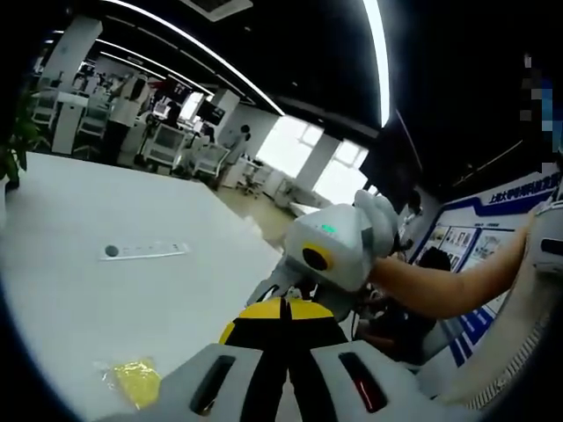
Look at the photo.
Distance of point (162, 171) from the lens, in meters? No need to be exact. Tell me briefly.
About 2.3 m from the camera.

Could you check if point (170, 102) is closer to the camera than 4 m? True or false?
true

Depth comparison between point (176, 181) and point (301, 234): which is farther? Answer in a sentence.
I'd go with point (176, 181).

In terms of distance from the camera, does point (166, 283) exceed point (307, 135)? True or false?
false

At what distance from the camera does point (434, 203) appear, in meters? No need to be exact. Tell me briefly.
Close to 3.5 m.

